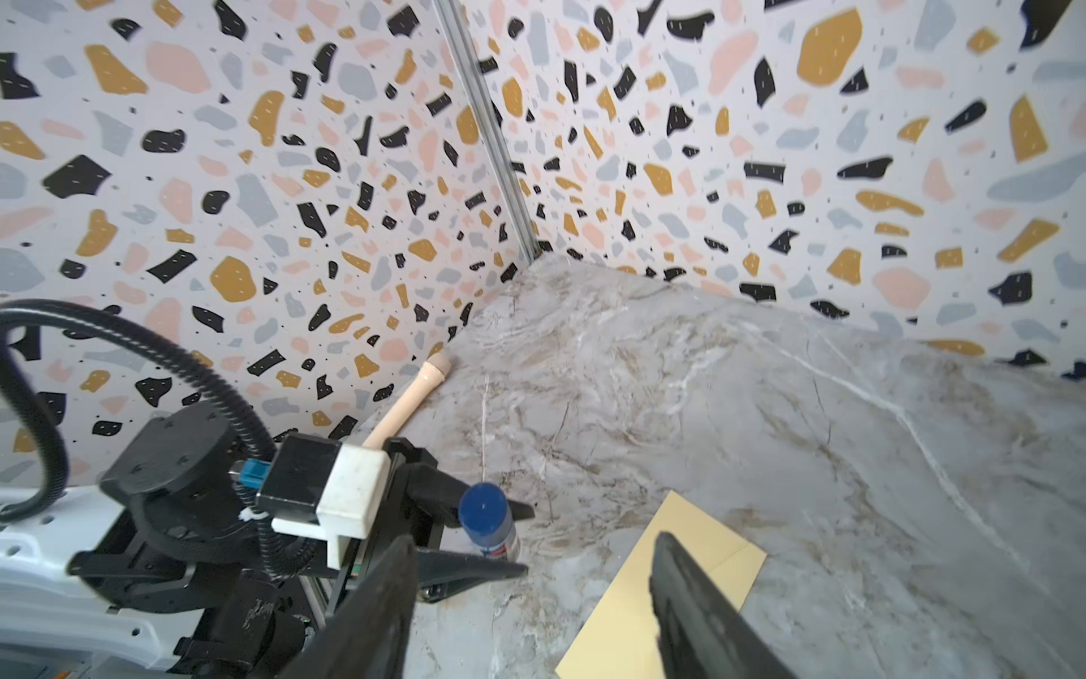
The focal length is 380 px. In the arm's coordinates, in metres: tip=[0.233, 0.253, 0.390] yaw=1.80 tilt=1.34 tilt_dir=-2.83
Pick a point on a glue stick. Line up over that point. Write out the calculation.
Glue stick: pixel (488, 516)
Spot straight below the gripper: below the image
Error right in the image ≈ -0.047 m
Error up in the image ≈ 0.052 m
Image right, in the arm's axes = (cos(yaw), sin(yaw)) = (cos(1.80), sin(1.80)) = (-0.227, 0.974)
Image up, in the arm's axes = (-sin(yaw), cos(yaw)) = (-0.974, -0.227)
Move = error right × image right + error up × image up = -0.047 × (-0.227, 0.974) + 0.052 × (-0.974, -0.227) = (-0.040, -0.058) m
New position = tip + move = (0.233, 0.253) + (-0.040, -0.058) = (0.193, 0.195) m
Distance to move = √((-0.040)² + (-0.058)²) = 0.070 m
Lined up before moving (within 0.02 m)? 0.070 ≥ 0.02, so no
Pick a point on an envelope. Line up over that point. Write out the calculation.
Envelope: pixel (628, 600)
Spot straight below the gripper: below the image
Error right in the image ≈ -0.012 m
Error up in the image ≈ 0.097 m
Image right, in the arm's axes = (cos(yaw), sin(yaw)) = (cos(1.80), sin(1.80)) = (-0.227, 0.974)
Image up, in the arm's axes = (-sin(yaw), cos(yaw)) = (-0.974, -0.227)
Move = error right × image right + error up × image up = -0.012 × (-0.227, 0.974) + 0.097 × (-0.974, -0.227) = (-0.092, -0.034) m
New position = tip + move = (0.233, 0.253) + (-0.092, -0.034) = (0.141, 0.219) m
Distance to move = √((-0.092)² + (-0.034)²) = 0.098 m
Lined up before moving (within 0.02 m)? 0.098 ≥ 0.02, so no
